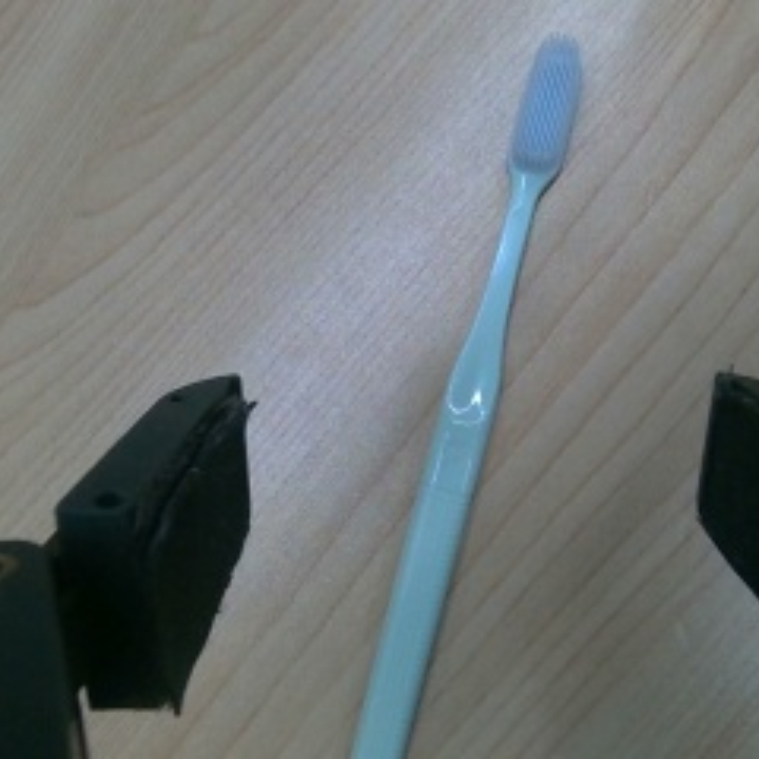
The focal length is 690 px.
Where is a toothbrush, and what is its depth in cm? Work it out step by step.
Position in the image: (539, 150)
Opposite edges: (447, 393), (496, 406)
Span in the image = sqrt((496 - 447)^2 + (406 - 393)^2) = 51 px
Physical span: about 1.2 cm
Distance = focal length * physical span / span in the image = 690 * 1.2 / 51 = 16.2 cm
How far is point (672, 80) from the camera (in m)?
0.15
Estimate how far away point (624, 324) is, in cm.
15.8
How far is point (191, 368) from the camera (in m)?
0.17
